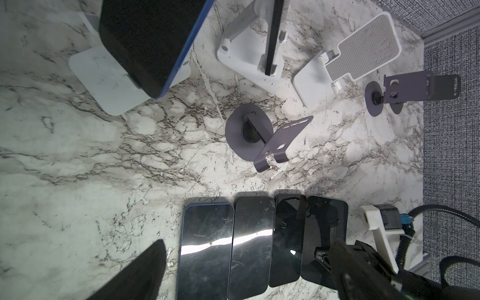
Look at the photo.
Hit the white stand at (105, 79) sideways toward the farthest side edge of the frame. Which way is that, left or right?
right
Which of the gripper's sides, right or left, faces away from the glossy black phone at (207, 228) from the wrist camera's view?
right
